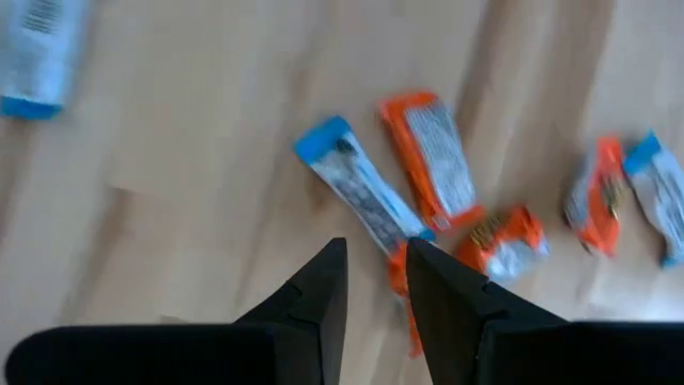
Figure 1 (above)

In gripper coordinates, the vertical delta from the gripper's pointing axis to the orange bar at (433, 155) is 0.4 centimetres up.
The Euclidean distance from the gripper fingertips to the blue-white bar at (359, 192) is 9.1 centimetres.
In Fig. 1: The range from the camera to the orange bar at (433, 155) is 20.4 centimetres.
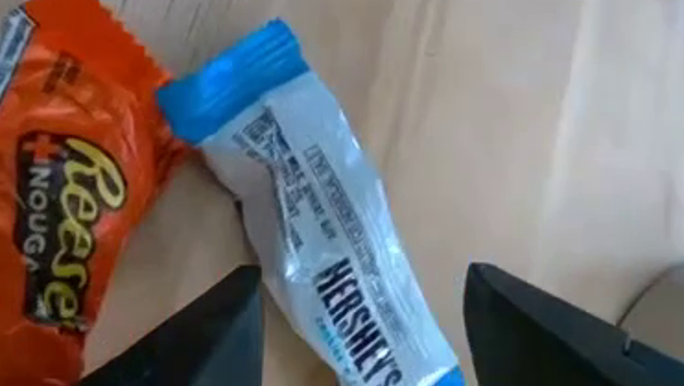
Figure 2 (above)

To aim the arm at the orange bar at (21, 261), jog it 5.2 centimetres left and 1.6 centimetres up.
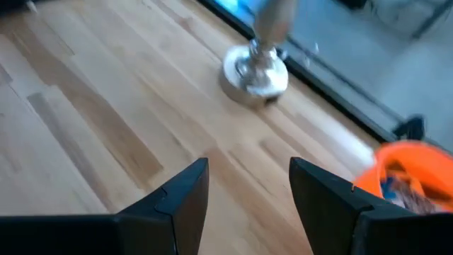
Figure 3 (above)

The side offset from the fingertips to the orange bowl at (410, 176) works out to 24.4 centimetres right.
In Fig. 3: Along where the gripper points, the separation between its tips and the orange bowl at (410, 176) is 18.3 centimetres.
